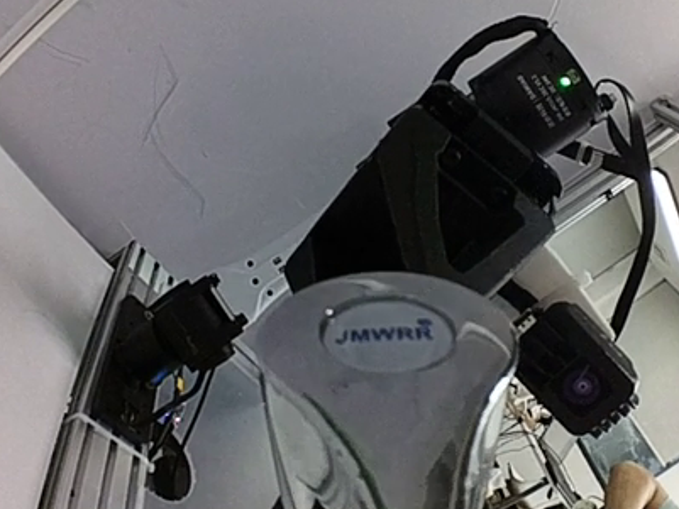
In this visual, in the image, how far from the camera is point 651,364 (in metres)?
4.635

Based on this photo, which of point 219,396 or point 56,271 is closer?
point 56,271

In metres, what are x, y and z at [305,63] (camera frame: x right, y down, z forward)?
(-0.042, -0.222, 0.647)

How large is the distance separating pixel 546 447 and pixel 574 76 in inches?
97.78

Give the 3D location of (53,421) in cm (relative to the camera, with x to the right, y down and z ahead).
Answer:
(-26.5, 15.8, 47.7)

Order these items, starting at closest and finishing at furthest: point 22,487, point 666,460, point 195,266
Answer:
point 22,487 < point 195,266 < point 666,460

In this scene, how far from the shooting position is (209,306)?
0.550m

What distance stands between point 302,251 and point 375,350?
0.152 m

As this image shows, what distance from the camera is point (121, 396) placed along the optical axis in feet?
1.822

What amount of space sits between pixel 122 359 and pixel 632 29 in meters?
0.746

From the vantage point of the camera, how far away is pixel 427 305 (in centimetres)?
6.2

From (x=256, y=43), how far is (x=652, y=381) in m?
5.061

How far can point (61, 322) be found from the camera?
0.568 meters

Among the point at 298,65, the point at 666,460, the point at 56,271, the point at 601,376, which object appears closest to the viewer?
the point at 601,376

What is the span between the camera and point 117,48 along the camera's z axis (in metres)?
0.607

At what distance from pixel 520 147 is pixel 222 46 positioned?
509mm

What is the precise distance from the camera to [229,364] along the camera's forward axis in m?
0.829

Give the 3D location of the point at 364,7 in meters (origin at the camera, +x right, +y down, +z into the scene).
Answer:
(0.026, -0.282, 0.617)

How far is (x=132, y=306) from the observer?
0.656 m

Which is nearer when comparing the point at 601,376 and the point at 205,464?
the point at 601,376

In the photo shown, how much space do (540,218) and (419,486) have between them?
0.475ft

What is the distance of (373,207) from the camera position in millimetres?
202

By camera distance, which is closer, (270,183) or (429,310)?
(429,310)
